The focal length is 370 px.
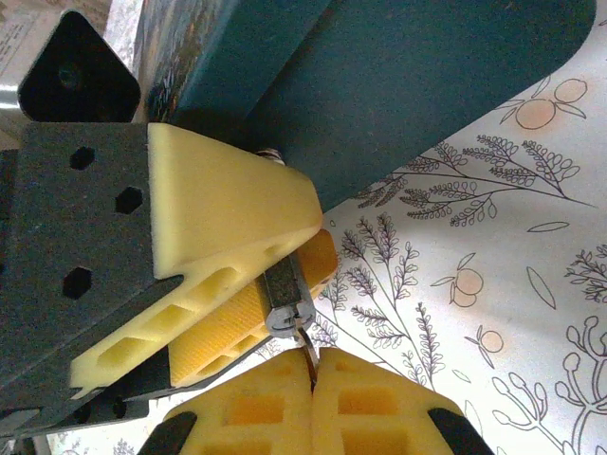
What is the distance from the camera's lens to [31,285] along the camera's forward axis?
6.6 centimetres

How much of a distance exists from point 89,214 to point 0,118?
0.240 feet

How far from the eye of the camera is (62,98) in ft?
0.396

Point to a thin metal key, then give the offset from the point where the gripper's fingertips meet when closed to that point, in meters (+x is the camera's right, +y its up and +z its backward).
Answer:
(309, 353), offset (0.000, 0.006, 0.008)

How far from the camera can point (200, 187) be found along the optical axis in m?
0.074

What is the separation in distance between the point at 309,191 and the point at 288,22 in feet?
0.126

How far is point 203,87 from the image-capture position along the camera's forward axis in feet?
0.242

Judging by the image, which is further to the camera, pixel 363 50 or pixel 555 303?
pixel 555 303

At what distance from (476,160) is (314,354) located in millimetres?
94

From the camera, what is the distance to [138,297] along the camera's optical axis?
6.4 centimetres

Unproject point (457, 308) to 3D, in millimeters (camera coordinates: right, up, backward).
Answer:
(53, -28, -129)

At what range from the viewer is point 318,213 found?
3.52 inches

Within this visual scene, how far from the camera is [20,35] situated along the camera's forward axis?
115 mm

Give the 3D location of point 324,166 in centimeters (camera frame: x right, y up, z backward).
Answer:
(0.6, 1.9, -11.5)

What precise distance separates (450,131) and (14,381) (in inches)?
4.37

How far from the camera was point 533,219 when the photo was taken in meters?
0.117

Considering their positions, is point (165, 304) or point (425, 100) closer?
point (165, 304)

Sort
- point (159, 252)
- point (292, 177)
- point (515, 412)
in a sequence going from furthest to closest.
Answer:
point (515, 412), point (292, 177), point (159, 252)

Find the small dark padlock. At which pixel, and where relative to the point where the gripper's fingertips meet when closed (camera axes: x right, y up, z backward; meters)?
(285,284), offset (-0.006, 0.022, 0.006)
